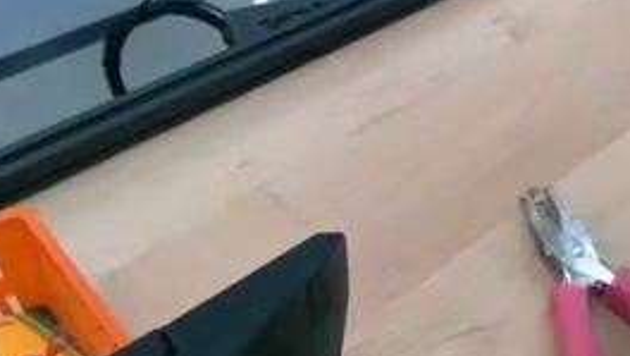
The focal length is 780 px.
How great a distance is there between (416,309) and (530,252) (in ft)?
0.219

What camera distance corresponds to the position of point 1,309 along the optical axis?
34.9cm

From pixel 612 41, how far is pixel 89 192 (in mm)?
326

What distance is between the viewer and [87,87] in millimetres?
1727

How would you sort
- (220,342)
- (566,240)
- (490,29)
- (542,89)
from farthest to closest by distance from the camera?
(490,29)
(542,89)
(566,240)
(220,342)

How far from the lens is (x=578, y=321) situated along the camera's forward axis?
0.332 m

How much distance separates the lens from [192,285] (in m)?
0.374

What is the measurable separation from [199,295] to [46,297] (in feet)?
0.202

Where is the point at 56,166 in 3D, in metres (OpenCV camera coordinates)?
(-0.124, -0.007, 0.411)

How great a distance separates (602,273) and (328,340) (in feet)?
0.938

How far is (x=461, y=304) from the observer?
36.0 cm

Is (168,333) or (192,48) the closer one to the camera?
(168,333)

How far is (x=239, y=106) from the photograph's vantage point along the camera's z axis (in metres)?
0.449

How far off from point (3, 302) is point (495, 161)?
0.241 m

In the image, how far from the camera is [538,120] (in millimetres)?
436

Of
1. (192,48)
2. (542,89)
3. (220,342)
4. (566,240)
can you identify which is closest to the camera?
(220,342)

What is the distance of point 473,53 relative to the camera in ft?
1.561

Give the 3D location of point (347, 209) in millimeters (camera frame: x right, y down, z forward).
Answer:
(18, 15, 399)

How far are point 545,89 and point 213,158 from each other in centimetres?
19.7

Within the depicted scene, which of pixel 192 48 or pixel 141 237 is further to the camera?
pixel 192 48

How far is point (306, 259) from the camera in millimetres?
98

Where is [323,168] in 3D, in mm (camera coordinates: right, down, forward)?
(6, -5, 418)

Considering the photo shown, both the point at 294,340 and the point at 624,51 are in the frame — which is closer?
the point at 294,340
